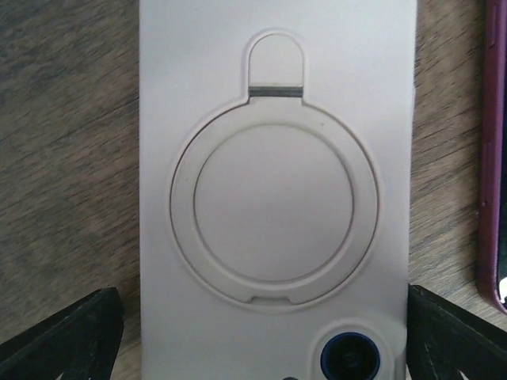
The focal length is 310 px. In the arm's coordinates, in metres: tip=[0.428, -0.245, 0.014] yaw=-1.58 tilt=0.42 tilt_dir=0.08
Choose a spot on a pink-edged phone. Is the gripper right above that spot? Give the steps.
Pink-edged phone: pixel (492, 257)
Spot straight below the gripper: (258, 305)
Gap right in the image ~ 0.068 m
Gap up in the image ~ 0.016 m
Image right, in the arm's axes = (cos(yaw), sin(yaw)) = (cos(-1.58), sin(-1.58)) = (-0.009, -1.000)
Image up, in the arm's axes = (-sin(yaw), cos(yaw)) = (1.000, -0.009)
Move = gap right * image right + gap up * image up = 0.068 * (-0.009, -1.000) + 0.016 * (1.000, -0.009) = (0.015, -0.068) m
Goal = tip + move = (0.428, -0.245) + (0.015, -0.068) = (0.443, -0.313) m
Distance to move = sqrt(0.015**2 + (-0.068)**2) = 0.070 m
Lined up (within 0.02 m)? 0.070 >= 0.02, so no
